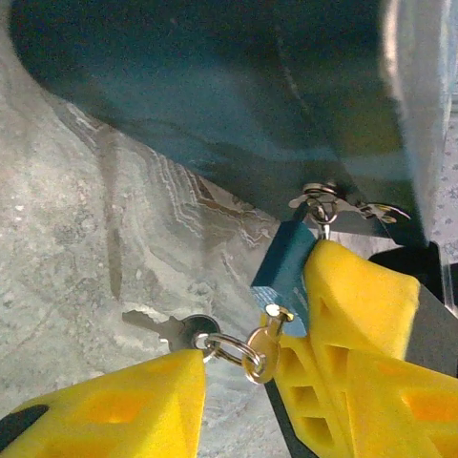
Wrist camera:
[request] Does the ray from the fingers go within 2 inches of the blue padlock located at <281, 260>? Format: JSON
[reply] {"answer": true}
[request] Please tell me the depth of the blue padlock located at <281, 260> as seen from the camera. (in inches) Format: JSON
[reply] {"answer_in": 3.7}
